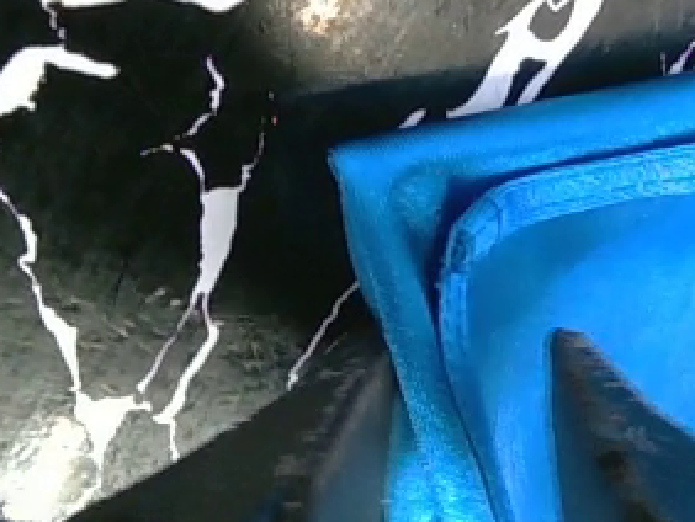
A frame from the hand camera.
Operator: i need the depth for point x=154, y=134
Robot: 11.2 centimeters, roughly.
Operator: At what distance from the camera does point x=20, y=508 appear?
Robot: Somewhere near 14.0 centimeters.
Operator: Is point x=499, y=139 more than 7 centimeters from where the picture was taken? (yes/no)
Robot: yes
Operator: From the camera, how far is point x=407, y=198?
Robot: Somewhere near 12.6 centimeters.
